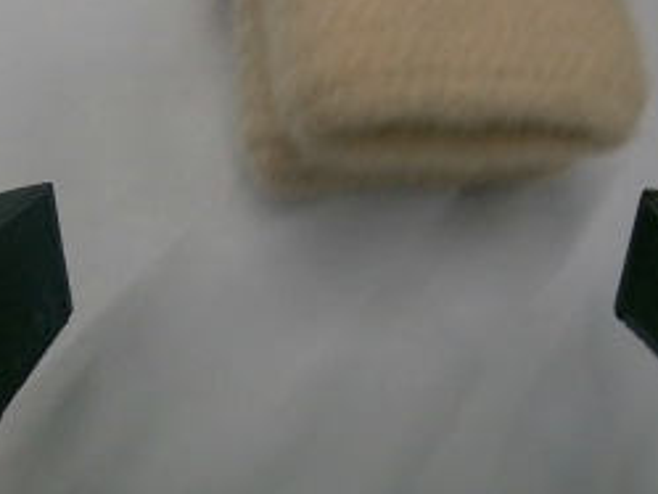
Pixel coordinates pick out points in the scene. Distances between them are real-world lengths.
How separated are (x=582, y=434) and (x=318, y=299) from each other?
6.0 cm

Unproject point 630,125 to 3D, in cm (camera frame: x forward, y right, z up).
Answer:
(11.2, 5.8, 2.4)

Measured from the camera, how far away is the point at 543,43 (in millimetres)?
103

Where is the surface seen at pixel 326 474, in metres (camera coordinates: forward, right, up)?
(0.111, -0.001, -0.043)

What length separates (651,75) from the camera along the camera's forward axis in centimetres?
15.7

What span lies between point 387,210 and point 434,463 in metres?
0.055

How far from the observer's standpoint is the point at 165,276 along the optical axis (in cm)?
12.2

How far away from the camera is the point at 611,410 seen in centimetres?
12.2

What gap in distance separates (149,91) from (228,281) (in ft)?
0.174

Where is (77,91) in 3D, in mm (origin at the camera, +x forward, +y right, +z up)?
(135, -61, 38)

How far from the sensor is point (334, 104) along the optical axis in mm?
98

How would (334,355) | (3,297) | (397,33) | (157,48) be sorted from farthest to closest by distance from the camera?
1. (157,48)
2. (334,355)
3. (397,33)
4. (3,297)

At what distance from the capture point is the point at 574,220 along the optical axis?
13.9cm

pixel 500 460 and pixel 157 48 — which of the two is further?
pixel 157 48

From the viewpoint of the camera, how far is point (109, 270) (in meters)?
0.120

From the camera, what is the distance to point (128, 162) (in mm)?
130

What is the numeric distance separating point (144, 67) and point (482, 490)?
0.400 ft

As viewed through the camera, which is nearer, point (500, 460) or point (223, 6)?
point (500, 460)

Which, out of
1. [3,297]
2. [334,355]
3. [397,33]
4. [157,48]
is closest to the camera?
[3,297]

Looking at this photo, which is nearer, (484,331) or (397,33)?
(397,33)

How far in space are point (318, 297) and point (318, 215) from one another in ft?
0.064

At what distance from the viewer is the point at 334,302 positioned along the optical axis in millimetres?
124
